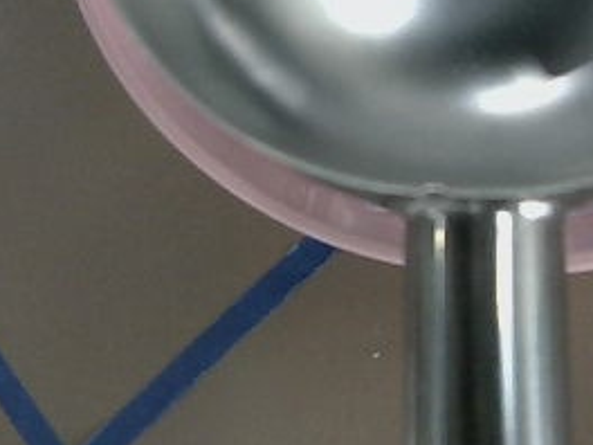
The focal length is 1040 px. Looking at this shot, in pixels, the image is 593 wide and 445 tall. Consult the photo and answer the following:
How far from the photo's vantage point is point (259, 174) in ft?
0.760

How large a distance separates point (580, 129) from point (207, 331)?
9.03 inches

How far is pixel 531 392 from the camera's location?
3.68 inches

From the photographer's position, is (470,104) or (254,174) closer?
(470,104)

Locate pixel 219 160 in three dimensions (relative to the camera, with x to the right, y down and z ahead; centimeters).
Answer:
(-1.7, -1.4, 22.9)

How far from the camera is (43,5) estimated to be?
0.342m

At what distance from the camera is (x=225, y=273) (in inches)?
12.46

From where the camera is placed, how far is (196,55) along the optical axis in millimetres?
109

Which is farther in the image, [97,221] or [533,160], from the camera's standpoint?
[97,221]

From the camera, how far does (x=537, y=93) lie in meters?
0.102

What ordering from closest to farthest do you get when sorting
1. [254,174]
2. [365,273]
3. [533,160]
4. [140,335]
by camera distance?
[533,160], [254,174], [365,273], [140,335]

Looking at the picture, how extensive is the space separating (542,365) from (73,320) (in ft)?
0.841

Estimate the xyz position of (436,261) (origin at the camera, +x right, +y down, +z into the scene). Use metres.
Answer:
(0.013, 0.004, 0.097)

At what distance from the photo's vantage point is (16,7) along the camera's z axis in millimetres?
345

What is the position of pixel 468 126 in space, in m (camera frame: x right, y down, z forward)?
(0.017, -0.009, 0.102)

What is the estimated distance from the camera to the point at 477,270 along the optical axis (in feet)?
0.310

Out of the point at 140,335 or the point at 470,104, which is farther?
the point at 140,335

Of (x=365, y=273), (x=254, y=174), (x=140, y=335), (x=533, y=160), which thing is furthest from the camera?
(x=140, y=335)

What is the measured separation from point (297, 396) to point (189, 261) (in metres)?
0.052

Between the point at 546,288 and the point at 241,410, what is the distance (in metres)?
0.226

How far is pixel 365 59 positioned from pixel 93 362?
0.791ft

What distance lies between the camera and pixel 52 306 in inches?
13.24

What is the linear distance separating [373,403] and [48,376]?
0.105 metres
